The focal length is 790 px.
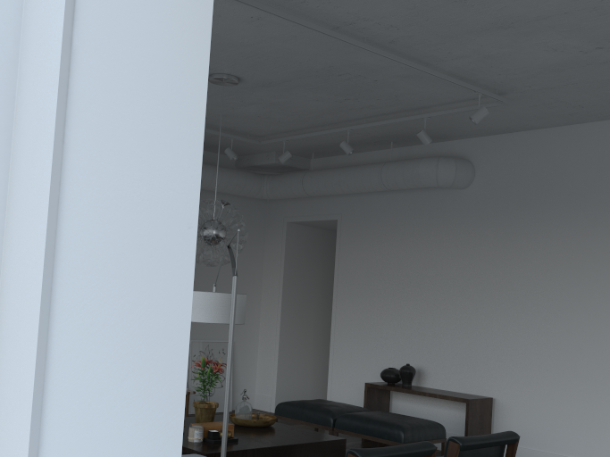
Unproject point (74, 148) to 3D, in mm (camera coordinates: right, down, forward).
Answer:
(-483, -167, 1690)

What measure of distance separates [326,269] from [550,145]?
13.3 feet

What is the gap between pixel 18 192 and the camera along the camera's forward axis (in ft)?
8.88

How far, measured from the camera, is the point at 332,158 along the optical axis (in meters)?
9.70

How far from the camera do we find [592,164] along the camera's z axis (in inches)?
279

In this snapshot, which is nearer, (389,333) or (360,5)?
(360,5)

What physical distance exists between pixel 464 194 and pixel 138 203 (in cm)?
667

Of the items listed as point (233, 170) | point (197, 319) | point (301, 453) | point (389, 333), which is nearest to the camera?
point (197, 319)

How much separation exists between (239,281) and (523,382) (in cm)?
413

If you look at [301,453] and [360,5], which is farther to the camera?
[301,453]

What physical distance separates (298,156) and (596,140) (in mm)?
3874

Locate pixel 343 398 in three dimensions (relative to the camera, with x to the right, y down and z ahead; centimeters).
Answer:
(45, 198, 912)

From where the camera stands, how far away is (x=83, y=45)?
1710 millimetres

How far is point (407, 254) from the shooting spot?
8.63 metres

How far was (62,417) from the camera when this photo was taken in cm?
165

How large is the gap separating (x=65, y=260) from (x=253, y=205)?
872cm

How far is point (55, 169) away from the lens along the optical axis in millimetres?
1660

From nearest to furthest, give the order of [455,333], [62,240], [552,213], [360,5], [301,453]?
1. [62,240]
2. [360,5]
3. [301,453]
4. [552,213]
5. [455,333]

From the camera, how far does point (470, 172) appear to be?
8017 mm

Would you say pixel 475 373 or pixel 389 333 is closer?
pixel 475 373

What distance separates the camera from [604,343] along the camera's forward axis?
22.4ft

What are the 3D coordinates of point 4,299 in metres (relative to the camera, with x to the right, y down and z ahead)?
(-1.01, 0.24, 2.70)

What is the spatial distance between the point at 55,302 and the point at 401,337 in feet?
23.5
